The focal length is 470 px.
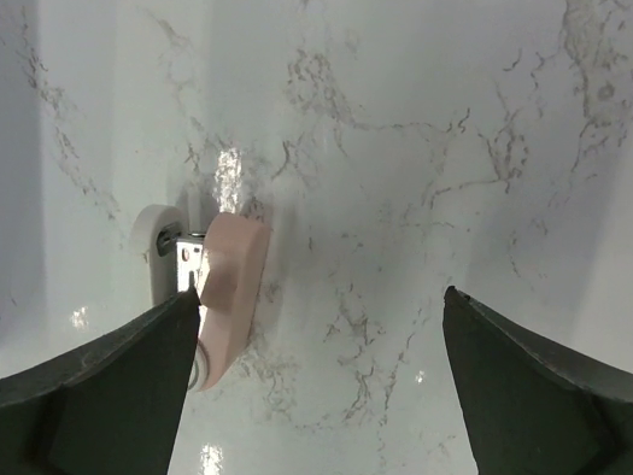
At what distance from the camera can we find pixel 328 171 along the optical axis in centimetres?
16.2

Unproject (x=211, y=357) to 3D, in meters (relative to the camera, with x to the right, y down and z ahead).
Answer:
(-0.036, 0.041, 0.162)

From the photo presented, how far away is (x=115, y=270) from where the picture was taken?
0.192 m

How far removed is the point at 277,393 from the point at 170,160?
3.90 inches

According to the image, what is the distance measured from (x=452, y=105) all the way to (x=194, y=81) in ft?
0.290

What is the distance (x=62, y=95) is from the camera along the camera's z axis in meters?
0.179

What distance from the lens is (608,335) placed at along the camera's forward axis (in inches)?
5.99

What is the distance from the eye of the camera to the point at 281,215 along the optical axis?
6.67 inches

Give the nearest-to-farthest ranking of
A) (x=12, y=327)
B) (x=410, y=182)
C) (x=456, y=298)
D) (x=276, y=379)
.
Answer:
(x=456, y=298), (x=410, y=182), (x=276, y=379), (x=12, y=327)

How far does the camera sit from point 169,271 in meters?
0.162

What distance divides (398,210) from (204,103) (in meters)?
0.077

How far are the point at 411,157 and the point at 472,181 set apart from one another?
0.82 inches

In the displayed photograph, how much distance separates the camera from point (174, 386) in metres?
0.126

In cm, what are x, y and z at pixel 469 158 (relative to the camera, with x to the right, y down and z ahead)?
(4.9, -2.5, 14.9)

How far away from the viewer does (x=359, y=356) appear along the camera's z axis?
175 mm

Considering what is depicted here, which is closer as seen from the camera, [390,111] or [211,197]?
[390,111]

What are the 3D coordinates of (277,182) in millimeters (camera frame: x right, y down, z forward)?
(-14, -19, 167)

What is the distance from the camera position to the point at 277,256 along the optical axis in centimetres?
17.4

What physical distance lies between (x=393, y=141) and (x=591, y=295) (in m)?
0.082

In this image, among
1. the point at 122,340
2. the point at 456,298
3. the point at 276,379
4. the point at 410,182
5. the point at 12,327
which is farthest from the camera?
the point at 12,327

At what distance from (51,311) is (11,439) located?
0.163 meters

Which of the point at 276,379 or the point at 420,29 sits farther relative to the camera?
the point at 276,379

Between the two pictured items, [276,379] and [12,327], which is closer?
[276,379]
